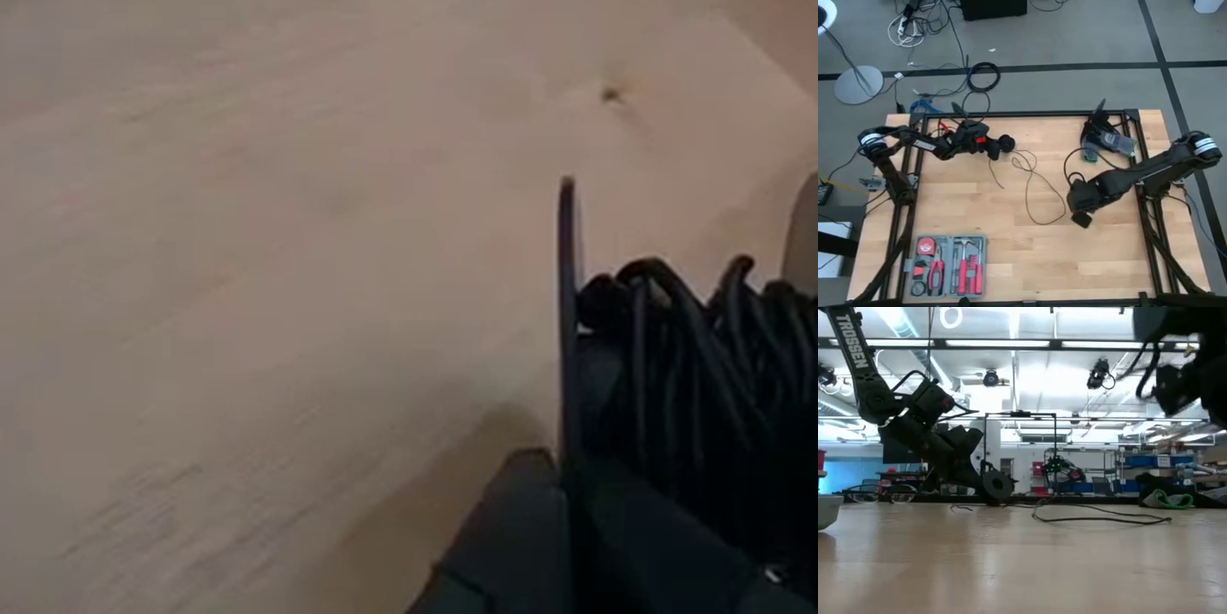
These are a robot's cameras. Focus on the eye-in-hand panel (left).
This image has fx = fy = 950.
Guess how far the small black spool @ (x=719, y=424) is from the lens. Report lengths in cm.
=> 11.2 cm
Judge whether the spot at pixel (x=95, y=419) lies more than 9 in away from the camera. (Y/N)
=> N
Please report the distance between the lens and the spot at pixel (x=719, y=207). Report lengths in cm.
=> 20.8 cm
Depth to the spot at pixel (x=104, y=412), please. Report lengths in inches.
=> 5.5 in
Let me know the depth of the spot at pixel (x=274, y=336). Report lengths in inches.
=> 6.1 in
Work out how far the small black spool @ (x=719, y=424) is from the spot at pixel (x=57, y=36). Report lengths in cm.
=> 13.2 cm
